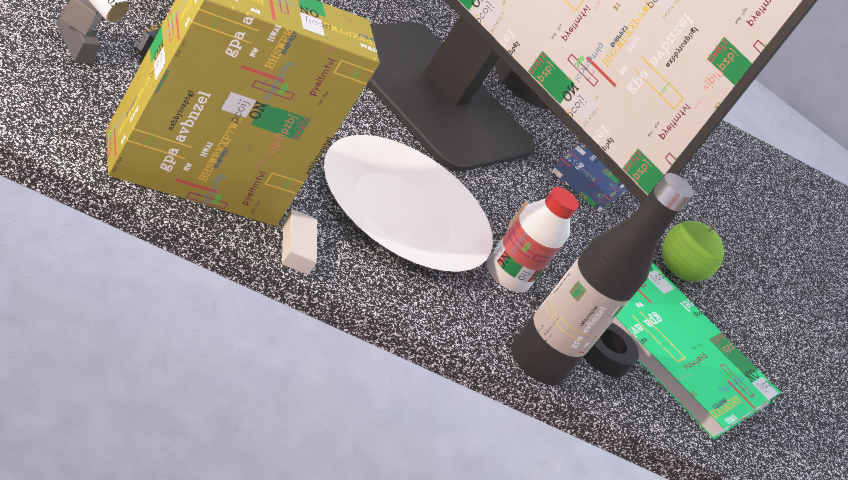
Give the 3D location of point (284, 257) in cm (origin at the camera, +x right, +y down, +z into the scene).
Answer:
(-12.3, 1.5, 147.1)

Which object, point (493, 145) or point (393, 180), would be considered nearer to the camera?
point (393, 180)

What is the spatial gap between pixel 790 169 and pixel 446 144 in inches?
24.65

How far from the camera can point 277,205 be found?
149.1 centimetres

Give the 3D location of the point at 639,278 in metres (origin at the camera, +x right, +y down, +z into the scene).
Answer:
(0.190, 0.034, 1.477)

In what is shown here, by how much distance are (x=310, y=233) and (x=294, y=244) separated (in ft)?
0.095

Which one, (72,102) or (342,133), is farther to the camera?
(342,133)

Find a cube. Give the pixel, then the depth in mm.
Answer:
(81, 16), 1517 mm

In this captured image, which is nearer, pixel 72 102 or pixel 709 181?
pixel 72 102

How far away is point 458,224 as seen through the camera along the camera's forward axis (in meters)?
1.654

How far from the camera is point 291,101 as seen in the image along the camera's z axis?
1416mm

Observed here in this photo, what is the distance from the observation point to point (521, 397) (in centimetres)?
153.3

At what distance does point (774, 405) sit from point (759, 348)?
0.291ft

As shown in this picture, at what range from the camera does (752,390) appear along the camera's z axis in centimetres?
169.2

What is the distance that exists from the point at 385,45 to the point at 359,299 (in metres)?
0.438

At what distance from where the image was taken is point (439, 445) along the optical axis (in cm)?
262.7

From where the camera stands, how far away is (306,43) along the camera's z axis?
137.8cm

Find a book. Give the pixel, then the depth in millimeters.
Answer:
(693, 357), 1679 millimeters

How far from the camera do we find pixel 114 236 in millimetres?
2591
